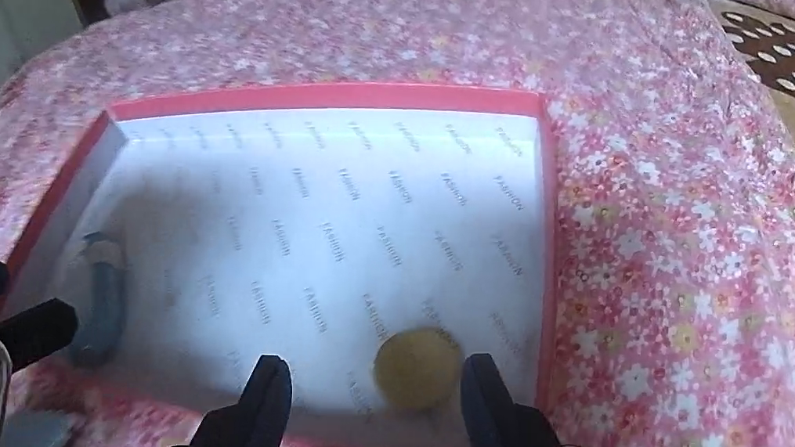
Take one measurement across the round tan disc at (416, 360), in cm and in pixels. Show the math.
Real span ≈ 3.3 cm
Edges: (409, 329), (429, 412)
Span in pixels = √((429 - 409)² + (412 - 329)²) = 85 px
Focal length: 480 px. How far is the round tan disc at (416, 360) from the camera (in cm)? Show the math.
Depth = focal length · real span / span in pixels = 480 · 3.3 / 85 = 18.6 cm
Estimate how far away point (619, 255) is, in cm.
19.4
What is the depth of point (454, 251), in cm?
21.4
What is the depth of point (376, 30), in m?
0.388
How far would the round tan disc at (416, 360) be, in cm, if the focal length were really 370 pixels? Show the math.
Depth = focal length · real span / span in pixels = 370 · 3.3 / 85 = 14.4 cm
